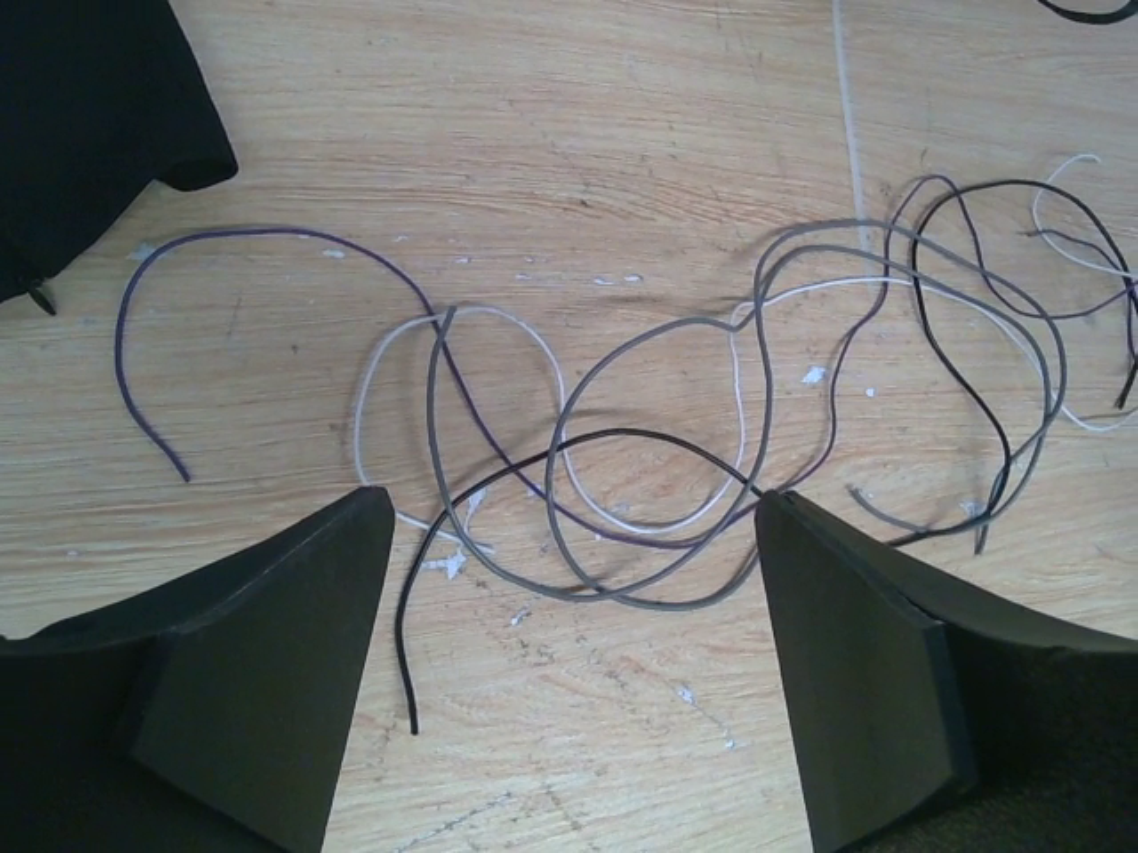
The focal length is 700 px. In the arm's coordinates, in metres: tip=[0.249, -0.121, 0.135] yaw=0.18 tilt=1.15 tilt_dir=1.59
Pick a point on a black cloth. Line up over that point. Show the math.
Black cloth: pixel (89, 107)
Where the gripper would land: (442, 552)
Gap right in the image ≈ -0.131 m
Gap up in the image ≈ 0.142 m
Image right, in the arm's axes = (cos(yaw), sin(yaw)) = (cos(0.18), sin(0.18)) = (0.984, 0.179)
Image up, in the arm's axes = (-sin(yaw), cos(yaw)) = (-0.179, 0.984)
Move = gap right · image right + gap up · image up = -0.131 · (0.984, 0.179) + 0.142 · (-0.179, 0.984) = (-0.154, 0.116) m
New position = tip + move = (0.249, -0.121) + (-0.154, 0.116) = (0.095, -0.005) m
Length of the move = √((-0.154)² + 0.116²) = 0.193 m
Lined up already (within 0.02 m)? 0.193 ≥ 0.02, so no
